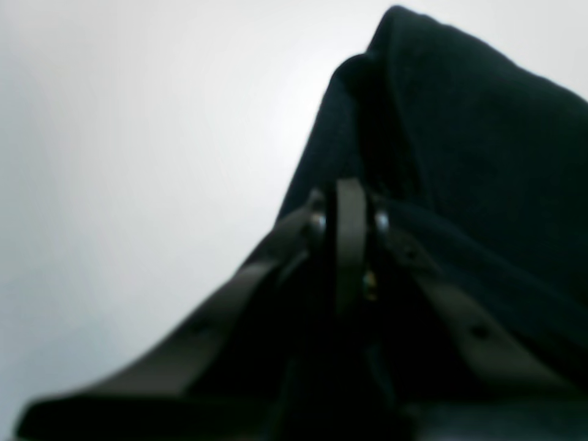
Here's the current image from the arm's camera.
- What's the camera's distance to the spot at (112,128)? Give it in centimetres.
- 14.9 cm
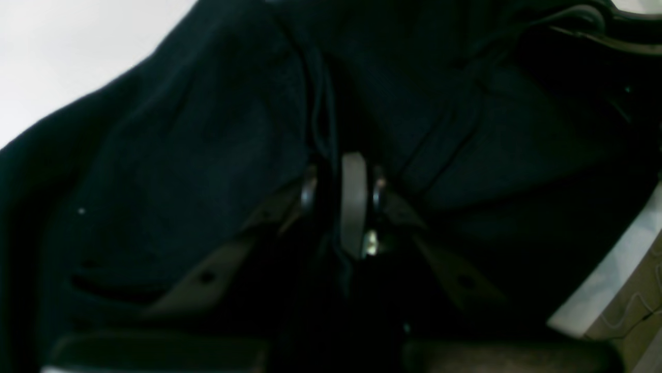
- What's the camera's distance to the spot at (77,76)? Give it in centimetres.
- 13.1 cm
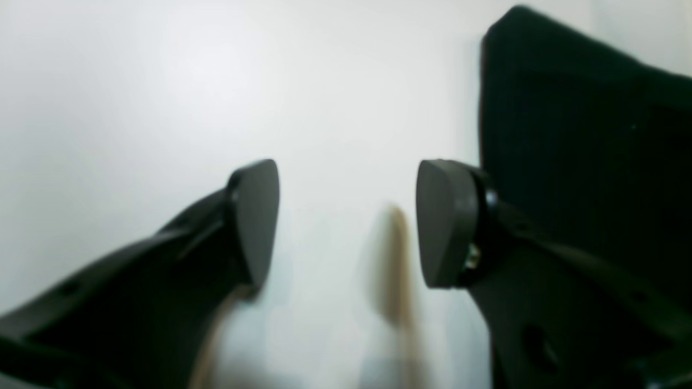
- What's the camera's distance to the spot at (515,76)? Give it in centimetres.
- 16.2 cm
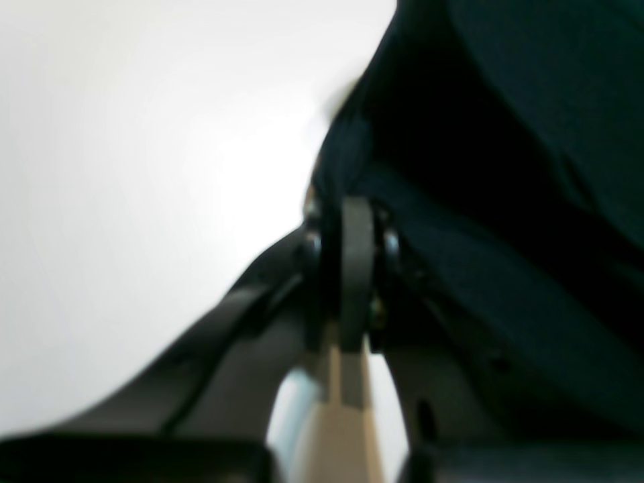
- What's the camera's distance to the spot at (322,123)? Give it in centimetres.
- 14.2 cm
